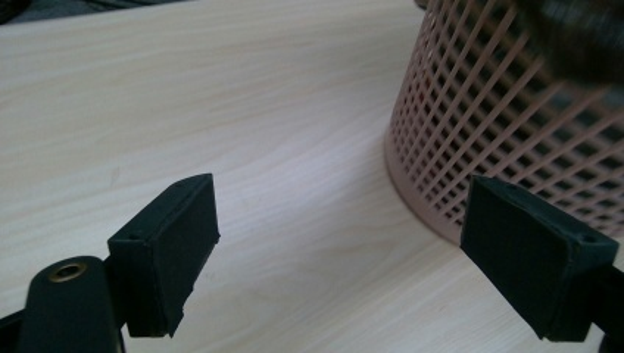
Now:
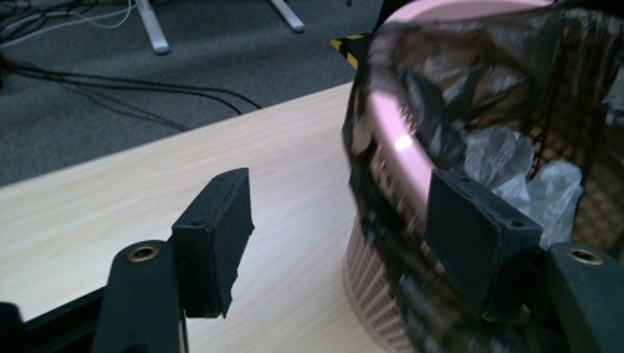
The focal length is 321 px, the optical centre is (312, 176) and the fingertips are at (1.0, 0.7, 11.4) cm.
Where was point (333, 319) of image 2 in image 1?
[367, 191]
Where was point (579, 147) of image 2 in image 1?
out of view
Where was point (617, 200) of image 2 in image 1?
out of view
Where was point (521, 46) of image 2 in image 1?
out of view
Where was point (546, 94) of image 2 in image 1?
out of view
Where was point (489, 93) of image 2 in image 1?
out of view
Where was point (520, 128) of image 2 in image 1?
out of view
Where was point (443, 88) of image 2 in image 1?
out of view
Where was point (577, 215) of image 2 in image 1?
out of view
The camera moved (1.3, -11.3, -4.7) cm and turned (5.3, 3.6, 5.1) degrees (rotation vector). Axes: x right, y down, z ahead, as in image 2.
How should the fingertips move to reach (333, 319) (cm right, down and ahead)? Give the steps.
Same point in image 1: (367, 191)
Lens distortion: small
Corrected for the turn = (367, 191) rotated by (-5.3, -3.6, -5.1) degrees = (349, 217)
Parallax in y = 217 − 319 = -102 px
Pixels from centre = 217 − 176 = 41 px
Depth = (focal length × move down − pixels from centre × move ahead) / parallax = (321 × (-11.3) − 41 × (-4.7)) / (-102) = (-3627.3 − (-192.7)) / (-102) = -3434.6 / (-102) = 33.7 cm
Right of the camera = (x − centre x) × depth / focal length = (333 − 312) × 33.7 / 321 = 2.2 cm
Down from the camera = (y − centre y) × depth / focal length = (319 − 176) × 33.7 / 321 = 15.0 cm
Offset = (right, down, depth) − fingertips = (2.2, 15.0, 33.7) − (1.0, 0.7, 11.4) = (1.2, 14.3, 22.3) cm
Would closing now pinch that exact spot? no
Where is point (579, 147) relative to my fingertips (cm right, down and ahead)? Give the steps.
Same point in image 1: out of view, so can't triangulate
Depth by eye ≈ 25.5 cm
Right of the camera ≈ 21.5 cm
Down from the camera ≈ -2.3 cm
Offset = (right, down, depth) − fingertips = (21.5, -2.3, 25.5) − (1.0, 0.7, 11.4) = (20.5, -3.0, 14.1) cm
Would closing now pinch that exact spot? no
